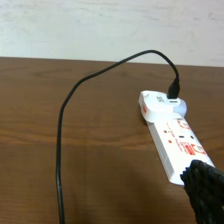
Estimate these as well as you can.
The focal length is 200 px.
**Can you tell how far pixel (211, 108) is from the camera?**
45.8 centimetres

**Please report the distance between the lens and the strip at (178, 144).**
30.6 centimetres

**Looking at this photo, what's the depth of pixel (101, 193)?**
25.7 centimetres

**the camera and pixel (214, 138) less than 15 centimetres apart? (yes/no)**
No

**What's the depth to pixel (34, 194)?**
23.9 centimetres

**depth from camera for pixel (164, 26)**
56.5 centimetres

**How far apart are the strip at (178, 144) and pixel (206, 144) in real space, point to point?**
8.4 centimetres

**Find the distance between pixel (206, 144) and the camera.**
36.3 centimetres

